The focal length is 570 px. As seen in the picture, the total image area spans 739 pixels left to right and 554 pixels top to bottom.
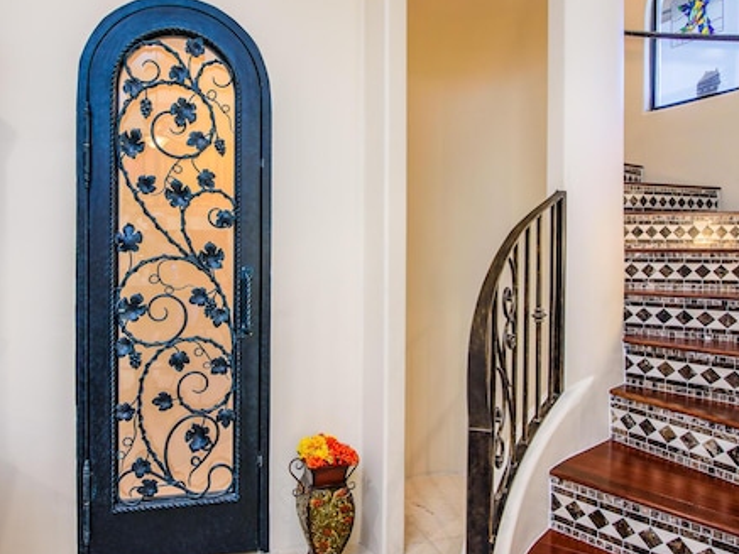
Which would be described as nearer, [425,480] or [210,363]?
[210,363]

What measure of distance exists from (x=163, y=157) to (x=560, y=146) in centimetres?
162

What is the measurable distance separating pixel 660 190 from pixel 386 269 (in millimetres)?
1858

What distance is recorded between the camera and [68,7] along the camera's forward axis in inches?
89.9

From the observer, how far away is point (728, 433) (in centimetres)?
197

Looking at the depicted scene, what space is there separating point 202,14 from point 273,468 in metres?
2.05

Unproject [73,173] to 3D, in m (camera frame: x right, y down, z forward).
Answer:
(-1.24, -0.44, 2.30)

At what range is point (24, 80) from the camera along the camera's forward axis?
2.23 m

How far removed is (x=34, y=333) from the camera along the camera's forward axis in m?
2.27

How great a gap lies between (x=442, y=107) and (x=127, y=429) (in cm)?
252

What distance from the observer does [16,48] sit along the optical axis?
7.26 ft

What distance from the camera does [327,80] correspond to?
8.85 feet

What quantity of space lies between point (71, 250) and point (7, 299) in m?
0.32

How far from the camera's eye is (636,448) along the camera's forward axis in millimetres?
2240

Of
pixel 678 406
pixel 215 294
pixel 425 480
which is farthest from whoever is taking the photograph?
pixel 425 480

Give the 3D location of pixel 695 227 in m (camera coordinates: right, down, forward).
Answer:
(1.69, -0.26, 3.13)

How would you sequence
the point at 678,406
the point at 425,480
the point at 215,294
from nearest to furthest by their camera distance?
the point at 678,406
the point at 215,294
the point at 425,480

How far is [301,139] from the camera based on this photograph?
2.64 meters

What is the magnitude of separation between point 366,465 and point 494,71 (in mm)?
2481

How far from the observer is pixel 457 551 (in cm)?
268

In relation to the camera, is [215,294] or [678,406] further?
[215,294]

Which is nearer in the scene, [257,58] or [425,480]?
[257,58]

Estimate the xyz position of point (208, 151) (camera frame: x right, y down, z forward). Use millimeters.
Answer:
(-708, -552, 2456)
